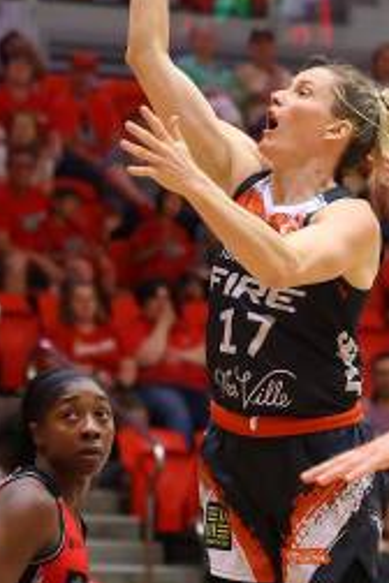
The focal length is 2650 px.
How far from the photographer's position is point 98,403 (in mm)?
7271

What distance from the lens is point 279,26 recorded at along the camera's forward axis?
69.4 ft

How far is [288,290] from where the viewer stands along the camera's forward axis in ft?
22.6

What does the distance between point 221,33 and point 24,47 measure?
5.20 feet

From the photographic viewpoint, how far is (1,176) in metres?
19.0

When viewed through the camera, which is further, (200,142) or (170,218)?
(170,218)

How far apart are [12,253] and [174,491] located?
2.11 metres

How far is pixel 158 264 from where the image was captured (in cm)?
1881

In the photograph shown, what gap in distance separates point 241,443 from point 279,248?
0.77m

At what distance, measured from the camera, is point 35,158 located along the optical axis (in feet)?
61.7

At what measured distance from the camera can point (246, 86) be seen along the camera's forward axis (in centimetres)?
1971

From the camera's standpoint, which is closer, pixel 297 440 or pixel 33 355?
pixel 297 440

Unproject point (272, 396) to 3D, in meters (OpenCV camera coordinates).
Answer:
(0.20, 0.27, 6.91)

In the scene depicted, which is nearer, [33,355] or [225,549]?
[225,549]

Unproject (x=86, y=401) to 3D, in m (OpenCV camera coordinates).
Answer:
(-0.29, 0.30, 7.26)

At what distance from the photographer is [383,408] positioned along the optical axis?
1699cm

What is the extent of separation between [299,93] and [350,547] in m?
1.25

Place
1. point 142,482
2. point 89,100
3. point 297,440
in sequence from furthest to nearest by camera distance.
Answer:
point 89,100 → point 142,482 → point 297,440

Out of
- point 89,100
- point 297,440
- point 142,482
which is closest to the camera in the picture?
point 297,440

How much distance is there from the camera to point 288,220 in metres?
7.02

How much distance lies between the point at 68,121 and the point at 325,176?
503 inches

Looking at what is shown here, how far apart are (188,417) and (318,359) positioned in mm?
10450

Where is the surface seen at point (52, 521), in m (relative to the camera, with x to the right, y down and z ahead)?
(-0.38, 0.61, 7.03)
